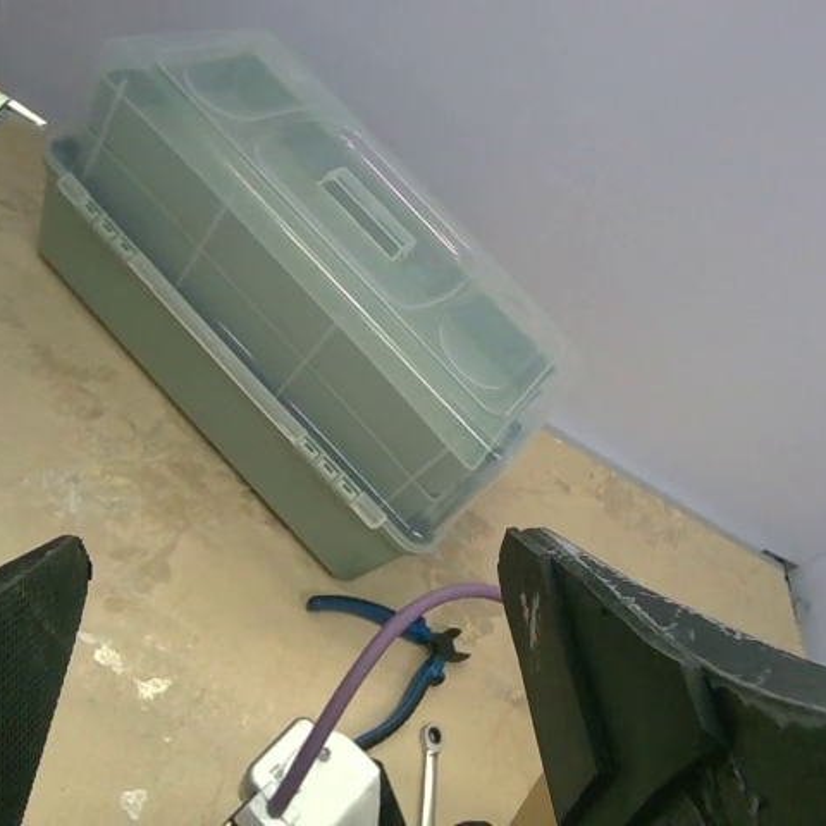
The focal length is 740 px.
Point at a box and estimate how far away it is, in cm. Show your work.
Position in the image: (326, 302)
Edge pixels: (98, 84), (481, 490)
Apparent span = sqrt((481 - 98)^2 + (490 - 84)^2) = 558 px
Real span ≈ 38.2 cm
Distance from the camera = focal length * real span / apparent span = 740 * 38.2 / 558 = 50.7 cm
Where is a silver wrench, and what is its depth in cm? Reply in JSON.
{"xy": [432, 739], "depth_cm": 58.2}
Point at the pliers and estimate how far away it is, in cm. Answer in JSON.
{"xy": [437, 641], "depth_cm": 61.6}
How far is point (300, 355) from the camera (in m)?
0.511
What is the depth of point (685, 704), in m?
0.082
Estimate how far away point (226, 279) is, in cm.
51.7
